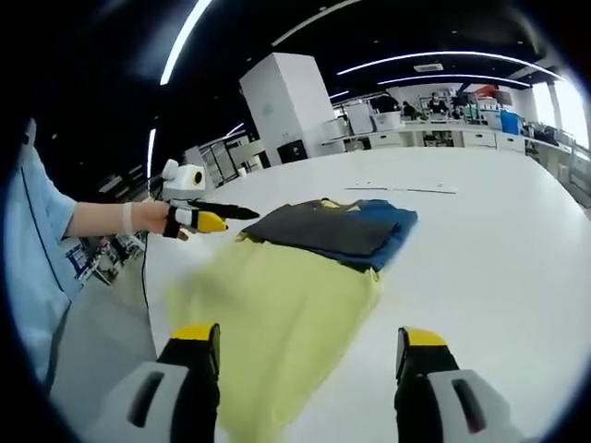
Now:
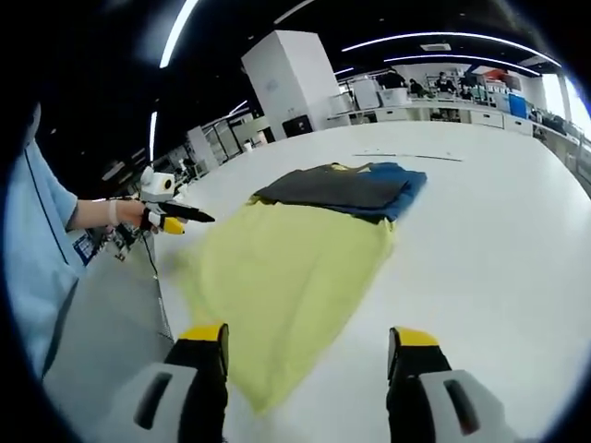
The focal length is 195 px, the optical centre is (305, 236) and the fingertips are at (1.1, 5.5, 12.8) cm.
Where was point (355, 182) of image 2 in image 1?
[344, 223]
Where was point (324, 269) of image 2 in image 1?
[308, 320]
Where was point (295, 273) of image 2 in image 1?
[280, 323]
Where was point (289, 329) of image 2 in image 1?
[273, 377]
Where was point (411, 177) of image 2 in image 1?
[401, 218]
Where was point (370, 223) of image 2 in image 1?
[356, 271]
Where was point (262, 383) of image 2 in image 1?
[249, 421]
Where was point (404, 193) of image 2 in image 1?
[394, 236]
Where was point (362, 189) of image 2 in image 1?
[350, 232]
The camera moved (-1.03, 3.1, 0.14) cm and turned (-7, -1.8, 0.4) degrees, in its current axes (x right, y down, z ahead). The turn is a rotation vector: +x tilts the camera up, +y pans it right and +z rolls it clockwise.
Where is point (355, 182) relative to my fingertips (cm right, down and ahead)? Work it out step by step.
In image 1: (344, 223)
Lens distortion: too large to triangulate
Depth ≈ 32.0 cm
Right of the camera ≈ 8.7 cm
Down from the camera ≈ -9.4 cm
From the fingertips = (right, down, depth) - fingertips = (8.7, -9.4, 32.0) - (1.1, 5.5, 12.8) = (7.6, -14.9, 19.2) cm
Would closing now pinch that exact spot? no
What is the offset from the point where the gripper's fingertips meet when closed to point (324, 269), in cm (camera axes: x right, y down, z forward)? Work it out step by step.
In image 1: (308, 320)
Lens distortion: too large to triangulate
Depth ≈ 20.3 cm
Right of the camera = (x - centre x) * depth / focal length = (324 - 305) * 20.3 / 195 = 2.0 cm
Down from the camera = (y - centre y) * depth / focal length = (269 - 236) * 20.3 / 195 = 3.4 cm
From the fingertips = (right, down, depth) - fingertips = (2.0, 3.4, 20.3) - (1.1, 5.5, 12.8) = (0.9, -2.1, 7.5) cm
Would closing now pinch that exact spot? no
